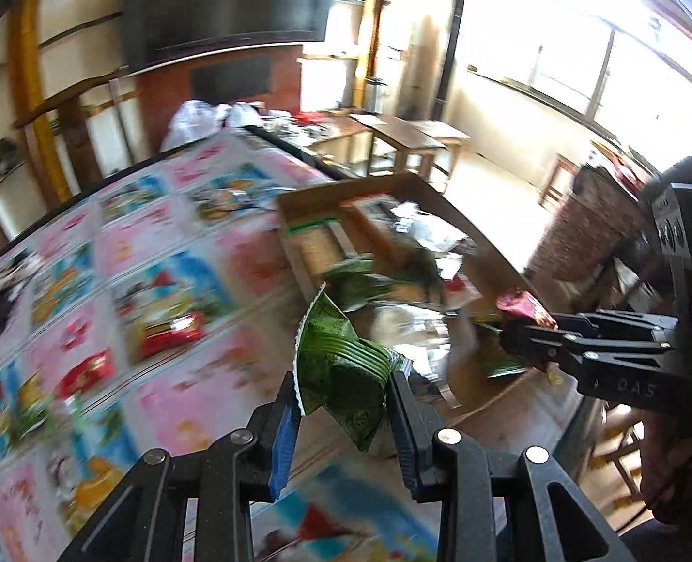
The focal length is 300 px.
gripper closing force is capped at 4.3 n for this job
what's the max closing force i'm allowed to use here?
the closing force is capped at 4.3 n.
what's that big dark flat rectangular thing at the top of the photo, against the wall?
it looks like a flat-screen tv.
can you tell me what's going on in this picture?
a black gripper holds a small green packet over a table with a colorful patterned cover, near an open box of packaged items, and another gripper on the right holds a small reddish item.
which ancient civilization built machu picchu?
machu picchu was built by the inca.
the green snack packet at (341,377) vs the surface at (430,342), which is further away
The surface at (430,342)
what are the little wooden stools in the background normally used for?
sitting on
